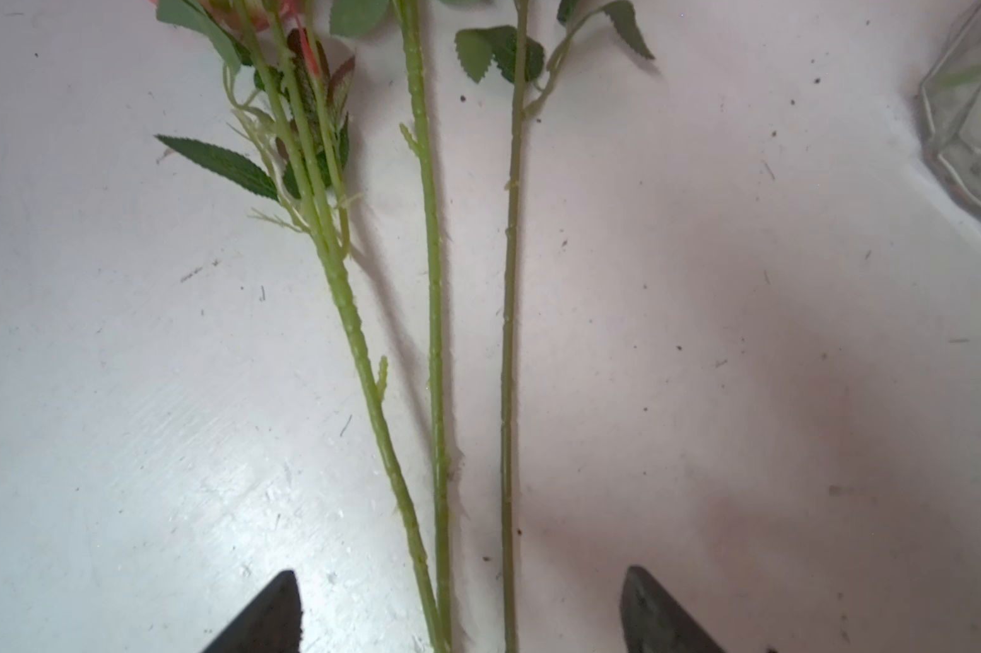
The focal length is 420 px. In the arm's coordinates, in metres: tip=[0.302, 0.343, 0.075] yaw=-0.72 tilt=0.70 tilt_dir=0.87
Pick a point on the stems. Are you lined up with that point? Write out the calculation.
Stems: pixel (436, 366)
Spot straight below the gripper: (470, 539)
Offset right in the picture ~ -0.013 m
Offset up in the picture ~ 0.059 m
Picture right, in the arm's axes = (cos(yaw), sin(yaw)) = (cos(-0.72), sin(-0.72)) = (0.752, -0.659)
Picture up, in the arm's axes = (-sin(yaw), cos(yaw)) = (0.659, 0.752)
Move = offset right * picture right + offset up * picture up = -0.013 * (0.752, -0.659) + 0.059 * (0.659, 0.752) = (0.029, 0.053) m
Goal = tip + move = (0.302, 0.343) + (0.029, 0.053) = (0.331, 0.396) m
Distance to move = sqrt(0.029**2 + 0.053**2) = 0.060 m
Lined up (within 0.02 m)? 0.060 >= 0.02, so no
